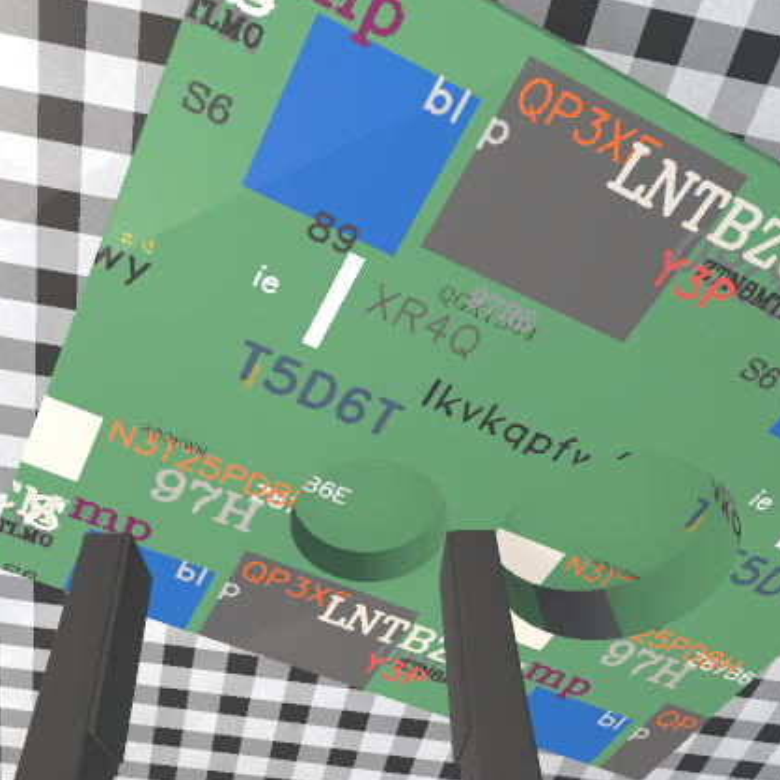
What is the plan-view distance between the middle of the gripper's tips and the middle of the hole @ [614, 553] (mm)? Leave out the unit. 62
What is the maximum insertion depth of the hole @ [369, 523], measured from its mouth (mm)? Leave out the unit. 8
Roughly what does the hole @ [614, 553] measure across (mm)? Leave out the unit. 47
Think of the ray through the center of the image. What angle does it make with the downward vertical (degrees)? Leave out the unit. 31
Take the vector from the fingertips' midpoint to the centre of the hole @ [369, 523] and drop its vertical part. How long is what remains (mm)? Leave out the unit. 17
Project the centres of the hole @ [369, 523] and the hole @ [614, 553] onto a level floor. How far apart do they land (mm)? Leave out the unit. 47
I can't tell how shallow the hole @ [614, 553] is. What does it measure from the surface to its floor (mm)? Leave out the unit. 14
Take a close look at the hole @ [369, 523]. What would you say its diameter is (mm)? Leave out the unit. 29
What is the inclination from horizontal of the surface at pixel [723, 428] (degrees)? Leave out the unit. 0
